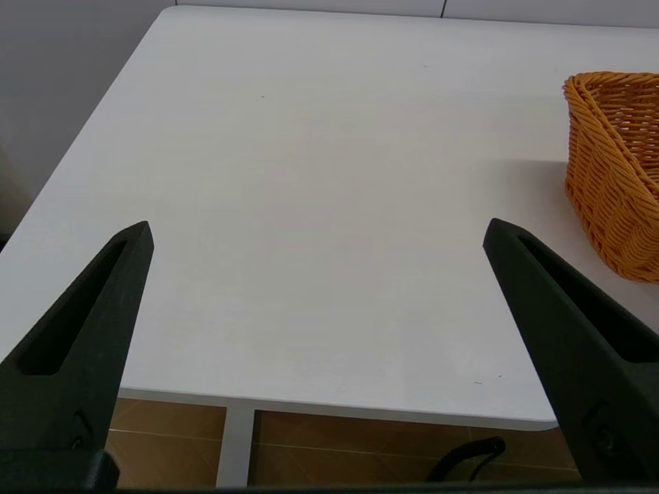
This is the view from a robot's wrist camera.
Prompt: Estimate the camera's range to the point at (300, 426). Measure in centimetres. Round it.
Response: ~101 centimetres

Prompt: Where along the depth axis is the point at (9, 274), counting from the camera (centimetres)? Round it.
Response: ~31 centimetres

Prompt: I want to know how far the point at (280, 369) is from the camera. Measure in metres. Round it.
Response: ~0.28 metres

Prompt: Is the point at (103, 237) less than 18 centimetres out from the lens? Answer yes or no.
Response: no

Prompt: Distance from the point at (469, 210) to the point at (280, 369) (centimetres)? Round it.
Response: ~22 centimetres

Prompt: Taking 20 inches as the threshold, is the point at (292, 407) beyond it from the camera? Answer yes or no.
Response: no

